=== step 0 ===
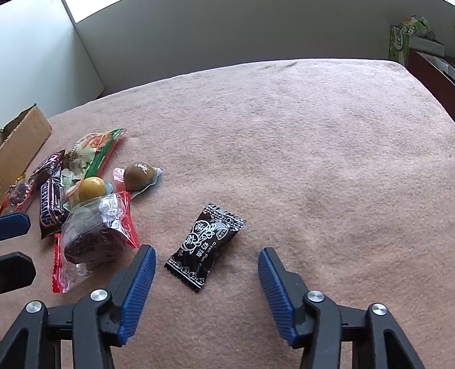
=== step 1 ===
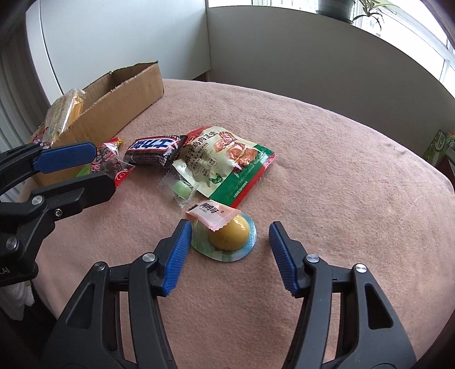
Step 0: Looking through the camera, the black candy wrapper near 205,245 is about 13 centimeters away.
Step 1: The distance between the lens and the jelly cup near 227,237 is 11 centimeters.
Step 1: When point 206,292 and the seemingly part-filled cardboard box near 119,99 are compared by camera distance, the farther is the seemingly part-filled cardboard box near 119,99.
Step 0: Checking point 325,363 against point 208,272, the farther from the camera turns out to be point 208,272.
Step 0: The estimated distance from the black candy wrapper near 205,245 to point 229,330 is 5 centimeters.
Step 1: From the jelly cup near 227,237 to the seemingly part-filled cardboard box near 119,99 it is 22 centimeters.
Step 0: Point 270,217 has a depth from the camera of 14 centimeters.
